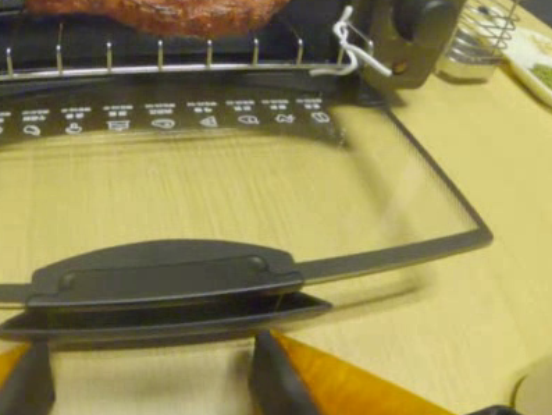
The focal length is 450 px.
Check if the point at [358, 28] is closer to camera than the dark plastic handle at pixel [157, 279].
no
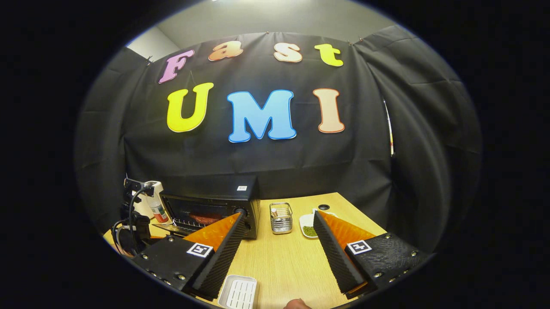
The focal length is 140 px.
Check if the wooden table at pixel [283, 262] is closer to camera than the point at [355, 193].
yes
